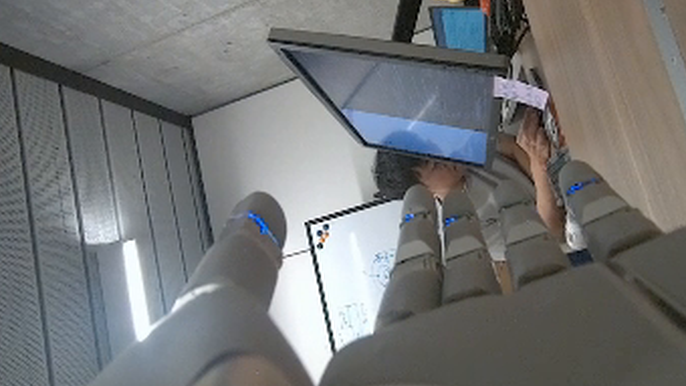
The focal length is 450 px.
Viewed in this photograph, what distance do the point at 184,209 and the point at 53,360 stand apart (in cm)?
97.4

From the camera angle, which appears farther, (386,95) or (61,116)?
(61,116)

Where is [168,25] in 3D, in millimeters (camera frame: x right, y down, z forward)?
(-678, -603, 1763)

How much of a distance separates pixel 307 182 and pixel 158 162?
0.758 m

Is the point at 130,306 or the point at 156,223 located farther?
the point at 156,223

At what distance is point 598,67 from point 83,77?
211.6 centimetres

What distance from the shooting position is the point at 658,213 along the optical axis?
0.302 m

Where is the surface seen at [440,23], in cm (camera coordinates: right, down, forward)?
(38.1, -60.4, 170.3)

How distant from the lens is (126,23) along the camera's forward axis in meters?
1.692

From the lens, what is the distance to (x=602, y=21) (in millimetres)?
312

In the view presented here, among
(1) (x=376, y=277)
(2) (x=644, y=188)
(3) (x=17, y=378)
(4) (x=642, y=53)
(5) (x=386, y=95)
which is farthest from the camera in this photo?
(1) (x=376, y=277)

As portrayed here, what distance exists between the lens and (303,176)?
2449 mm

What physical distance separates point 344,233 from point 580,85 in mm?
1717

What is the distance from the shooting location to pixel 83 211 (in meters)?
1.790

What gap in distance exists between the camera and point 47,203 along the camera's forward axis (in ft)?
5.414

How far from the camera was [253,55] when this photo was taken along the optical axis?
2.123m

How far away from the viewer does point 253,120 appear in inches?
99.73

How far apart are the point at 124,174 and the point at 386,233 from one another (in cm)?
120.1

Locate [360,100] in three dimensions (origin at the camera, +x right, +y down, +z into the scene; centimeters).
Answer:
(3.4, -16.4, 85.2)

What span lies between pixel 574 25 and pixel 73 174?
6.172ft

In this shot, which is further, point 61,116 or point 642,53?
point 61,116

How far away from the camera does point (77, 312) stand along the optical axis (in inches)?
65.03

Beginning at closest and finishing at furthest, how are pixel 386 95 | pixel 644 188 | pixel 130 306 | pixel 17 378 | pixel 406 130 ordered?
1. pixel 644 188
2. pixel 386 95
3. pixel 406 130
4. pixel 17 378
5. pixel 130 306
